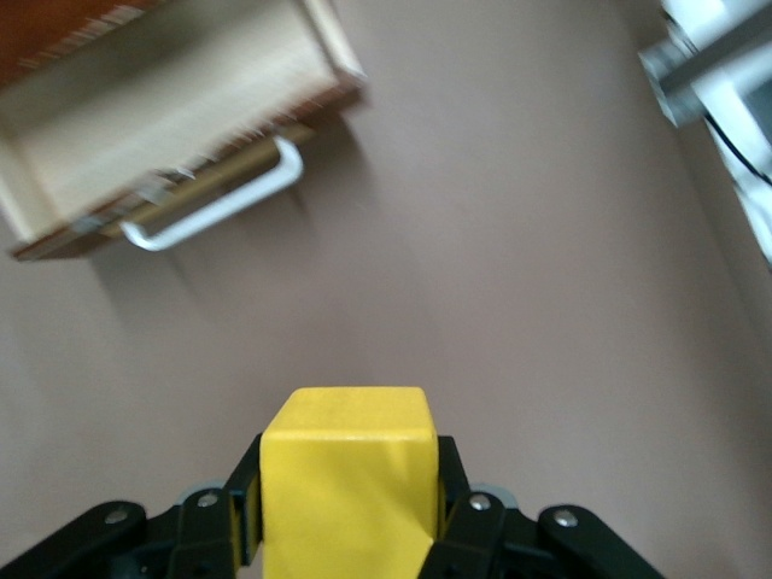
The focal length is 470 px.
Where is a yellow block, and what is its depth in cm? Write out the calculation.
Location: (350, 458)
Edge pixels: (262, 483), (437, 483)
Span in the image = 437 − 262 = 175 px
Physical span ≈ 4.8 cm
Depth = focal length × physical span ÷ span in the image = 470 × 4.8 ÷ 175 = 12.9 cm
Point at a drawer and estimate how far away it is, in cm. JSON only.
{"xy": [164, 107], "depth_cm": 44.7}
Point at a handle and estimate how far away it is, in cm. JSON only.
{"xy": [287, 171], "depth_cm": 41.6}
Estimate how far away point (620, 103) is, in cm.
54.8
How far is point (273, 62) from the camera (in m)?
0.447
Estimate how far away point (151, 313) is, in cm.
57.4
